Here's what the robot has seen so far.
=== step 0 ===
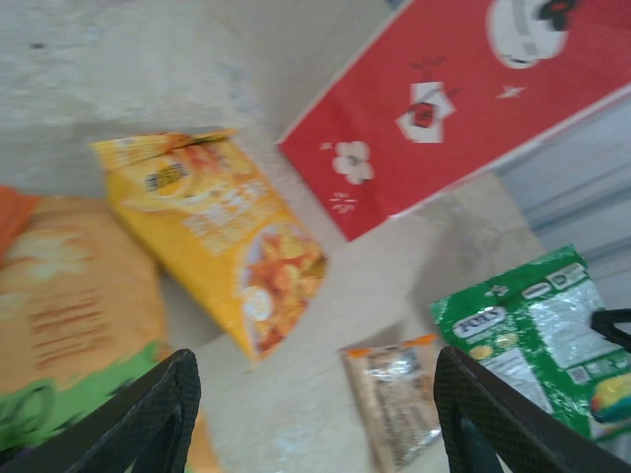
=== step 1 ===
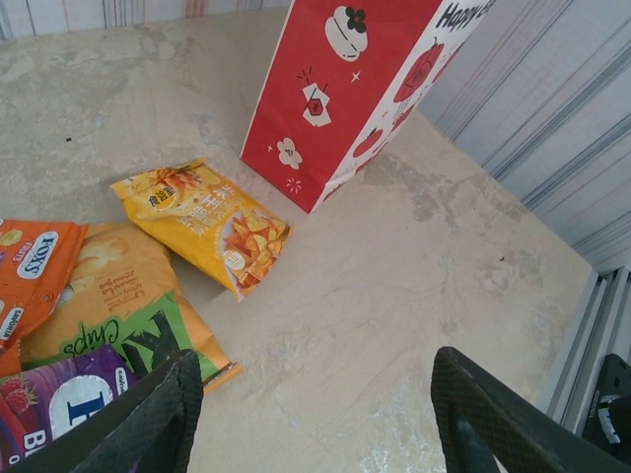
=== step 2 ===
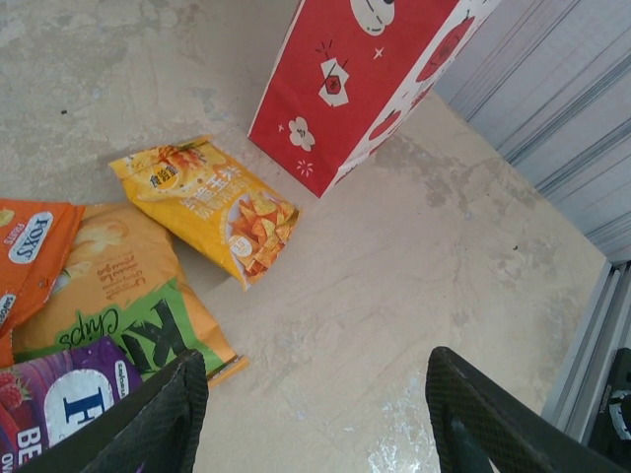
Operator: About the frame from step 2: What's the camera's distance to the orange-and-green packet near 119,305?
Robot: 26.2 cm from the camera.
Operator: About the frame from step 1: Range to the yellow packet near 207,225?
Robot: Around 34.4 cm.
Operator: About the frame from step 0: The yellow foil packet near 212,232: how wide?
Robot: roughly 14.6 cm
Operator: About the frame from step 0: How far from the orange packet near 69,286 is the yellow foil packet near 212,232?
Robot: Roughly 7.6 cm in a straight line.
